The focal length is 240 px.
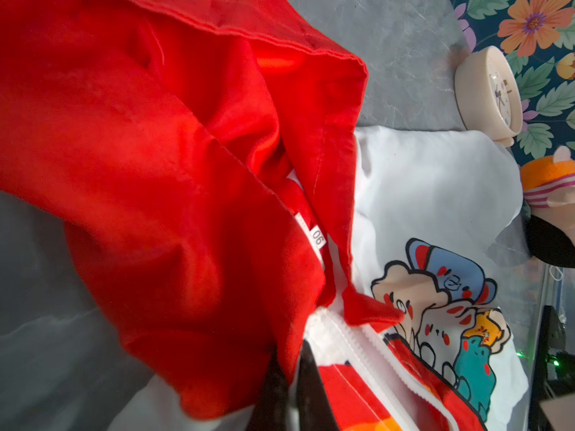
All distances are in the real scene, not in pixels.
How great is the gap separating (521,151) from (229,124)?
0.61 m

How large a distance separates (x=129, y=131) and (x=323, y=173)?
95 mm

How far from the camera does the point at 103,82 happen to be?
8.6cm

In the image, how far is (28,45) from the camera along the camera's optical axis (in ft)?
0.27

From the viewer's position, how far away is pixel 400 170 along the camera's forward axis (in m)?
0.22

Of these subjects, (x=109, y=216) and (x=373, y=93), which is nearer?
(x=109, y=216)

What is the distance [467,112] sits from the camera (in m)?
0.33

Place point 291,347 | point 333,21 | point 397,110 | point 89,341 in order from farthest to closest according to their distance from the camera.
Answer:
point 397,110 > point 333,21 > point 89,341 > point 291,347

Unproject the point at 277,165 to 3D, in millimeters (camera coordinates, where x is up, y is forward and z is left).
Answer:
(28, 143, 5)

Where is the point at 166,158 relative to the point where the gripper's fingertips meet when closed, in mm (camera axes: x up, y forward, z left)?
(71, -1, 50)

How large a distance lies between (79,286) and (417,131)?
294mm

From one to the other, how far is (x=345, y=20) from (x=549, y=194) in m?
0.41

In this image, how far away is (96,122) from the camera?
81 millimetres

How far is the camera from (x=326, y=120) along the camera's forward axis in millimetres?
144

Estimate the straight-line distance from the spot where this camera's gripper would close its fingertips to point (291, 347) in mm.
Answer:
17

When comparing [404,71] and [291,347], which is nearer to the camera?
[291,347]

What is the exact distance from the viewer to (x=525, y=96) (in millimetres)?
419

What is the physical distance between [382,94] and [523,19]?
36.5 cm

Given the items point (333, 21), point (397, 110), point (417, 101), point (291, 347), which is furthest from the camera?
point (417, 101)

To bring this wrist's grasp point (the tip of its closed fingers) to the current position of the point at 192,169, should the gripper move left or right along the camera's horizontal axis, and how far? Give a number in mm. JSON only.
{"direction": "left", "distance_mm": 43}

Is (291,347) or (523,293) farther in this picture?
(523,293)

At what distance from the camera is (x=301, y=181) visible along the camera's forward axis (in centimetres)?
14.4

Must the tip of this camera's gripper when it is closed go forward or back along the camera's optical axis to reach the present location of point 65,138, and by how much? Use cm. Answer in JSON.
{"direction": "back", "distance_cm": 1.7}

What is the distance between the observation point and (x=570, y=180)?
1.149 feet

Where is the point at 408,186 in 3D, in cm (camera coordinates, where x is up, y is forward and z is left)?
(2.5, 21.9, -11.2)

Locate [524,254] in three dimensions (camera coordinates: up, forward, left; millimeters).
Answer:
(-59, 375, -388)

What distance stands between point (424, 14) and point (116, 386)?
0.47 meters
